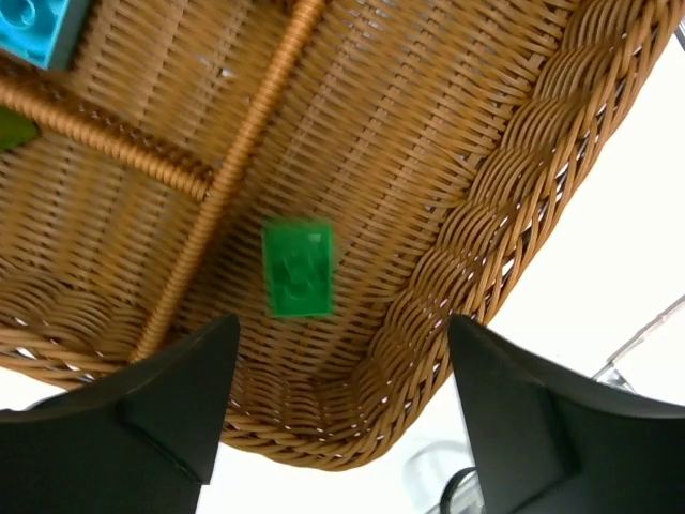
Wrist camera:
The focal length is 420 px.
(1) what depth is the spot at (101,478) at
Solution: 2.6 in.
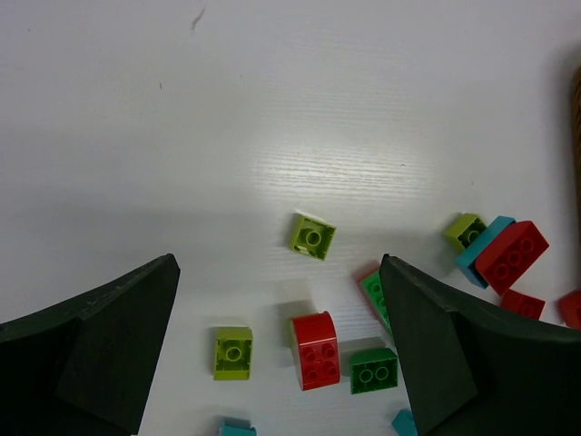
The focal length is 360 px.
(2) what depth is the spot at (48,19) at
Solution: 10.4 in.
